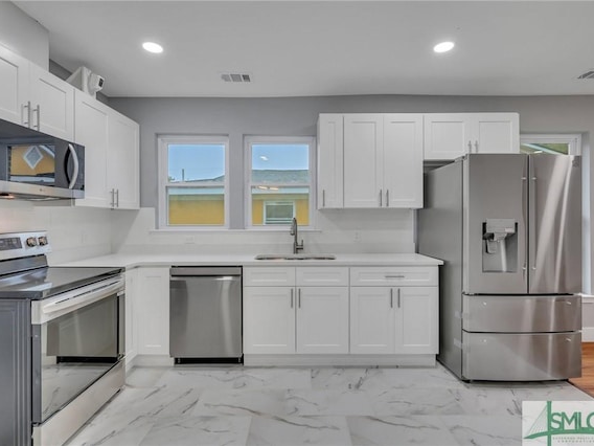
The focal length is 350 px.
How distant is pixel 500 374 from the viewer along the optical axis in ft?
8.75

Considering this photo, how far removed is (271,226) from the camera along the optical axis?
375cm

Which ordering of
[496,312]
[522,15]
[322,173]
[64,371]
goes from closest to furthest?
1. [64,371]
2. [522,15]
3. [496,312]
4. [322,173]

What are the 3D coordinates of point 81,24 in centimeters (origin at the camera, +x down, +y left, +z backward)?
(-134, 146, -234)

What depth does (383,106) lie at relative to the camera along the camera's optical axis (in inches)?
143

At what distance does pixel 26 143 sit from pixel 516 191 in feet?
10.8

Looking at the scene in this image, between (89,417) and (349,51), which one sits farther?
(349,51)

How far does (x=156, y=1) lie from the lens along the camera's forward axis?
2.11 m

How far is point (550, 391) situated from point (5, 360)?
353 cm

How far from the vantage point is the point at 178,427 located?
2.15m

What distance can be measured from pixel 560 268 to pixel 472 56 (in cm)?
179

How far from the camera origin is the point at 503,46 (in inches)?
104

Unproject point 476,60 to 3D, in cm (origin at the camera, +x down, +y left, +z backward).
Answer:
(-133, -147, -286)

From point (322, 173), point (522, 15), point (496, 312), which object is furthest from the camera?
point (322, 173)

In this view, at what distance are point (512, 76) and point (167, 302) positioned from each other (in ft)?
12.1

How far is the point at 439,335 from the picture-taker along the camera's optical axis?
3.12 m

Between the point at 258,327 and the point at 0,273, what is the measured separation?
184cm

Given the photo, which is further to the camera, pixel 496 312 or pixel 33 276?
pixel 496 312

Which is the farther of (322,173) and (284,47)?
(322,173)

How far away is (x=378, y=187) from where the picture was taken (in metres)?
3.34

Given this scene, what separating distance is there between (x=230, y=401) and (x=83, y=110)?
2.44 m

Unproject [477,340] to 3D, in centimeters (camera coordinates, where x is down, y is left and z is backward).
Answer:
(91, -139, -268)

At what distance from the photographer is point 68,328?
196cm
